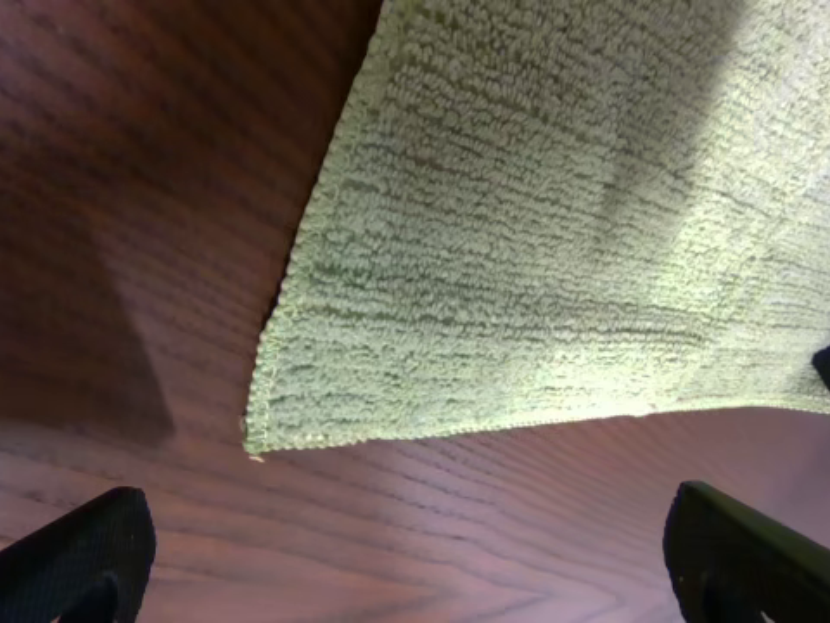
Across and up/down, how far is the cloth seen at (626,206) from where the TCP is pointing? (Unit: mm) Reply in plain English.
=> Just 58 mm right and 34 mm up.
how far do I still have to push forward to be even with the cloth seen at (626,206)
(Unit: mm) Reply in plain English.
=> Roughly 67 mm ahead of the tips.
